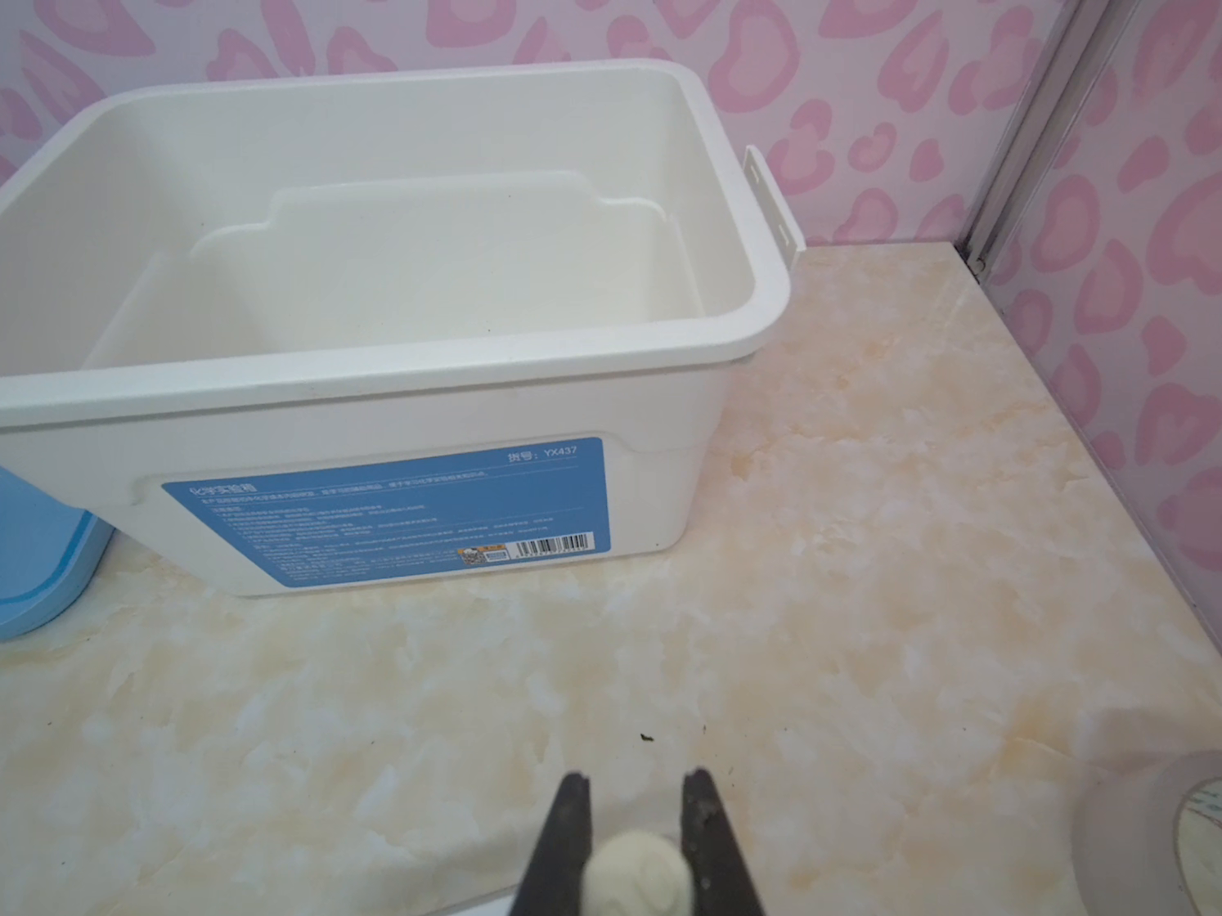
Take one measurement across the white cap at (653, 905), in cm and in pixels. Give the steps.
Actual size ~ 1.4 cm
Edges: (581, 905), (694, 905)
Size in pixels = 694 - 581 = 113 px
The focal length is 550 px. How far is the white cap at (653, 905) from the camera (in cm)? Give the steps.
Depth = focal length * actual size / size in pixels = 550 * 1.4 / 113 = 6.8 cm
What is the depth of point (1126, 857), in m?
0.221
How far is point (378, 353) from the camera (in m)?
0.177
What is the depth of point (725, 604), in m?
0.316
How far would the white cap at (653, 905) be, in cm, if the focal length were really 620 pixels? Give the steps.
Depth = focal length * actual size / size in pixels = 620 * 1.4 / 113 = 7.7 cm
